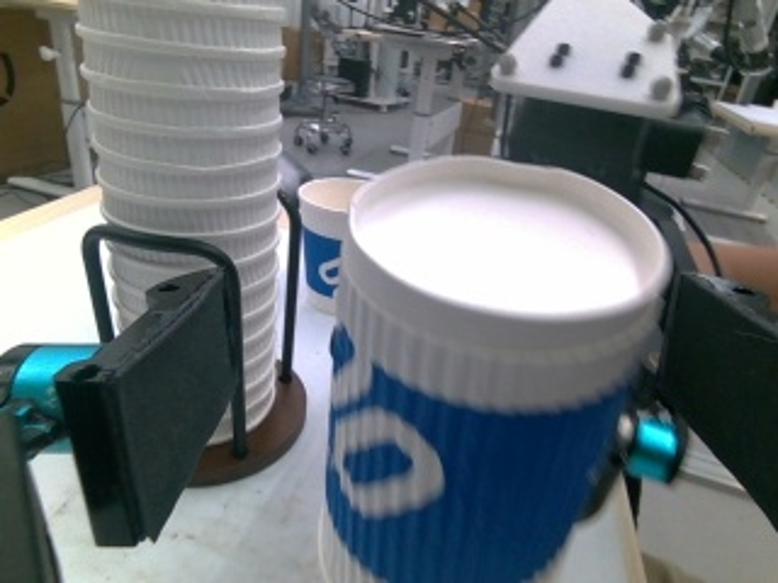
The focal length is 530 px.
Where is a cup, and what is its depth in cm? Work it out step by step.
Pixel: (324, 195)
Opposite edges: (306, 298), (333, 179)
Size in pixels = √((333 − 306)² + (298 − 179)²) = 122 px
Real size ≈ 9.7 cm
Depth = focal length × real size ÷ size in pixels = 530 × 9.7 ÷ 122 = 42.1 cm
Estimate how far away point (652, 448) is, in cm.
13.9
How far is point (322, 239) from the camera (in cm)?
38.7
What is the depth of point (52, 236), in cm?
47.7
